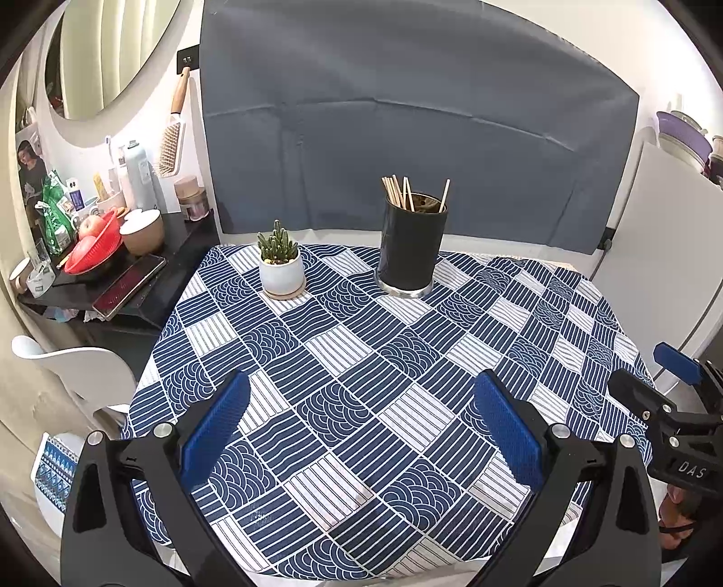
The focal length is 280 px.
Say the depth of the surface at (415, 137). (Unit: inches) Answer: roughly 20.2 inches
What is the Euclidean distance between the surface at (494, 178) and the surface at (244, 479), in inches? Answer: roughly 29.2 inches
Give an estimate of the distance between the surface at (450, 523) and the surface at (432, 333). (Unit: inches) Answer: roughly 11.5 inches
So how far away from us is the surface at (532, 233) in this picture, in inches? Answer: roughly 26.5 inches
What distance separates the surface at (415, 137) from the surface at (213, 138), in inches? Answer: roughly 17.4 inches
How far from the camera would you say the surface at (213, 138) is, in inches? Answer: roughly 19.2 inches
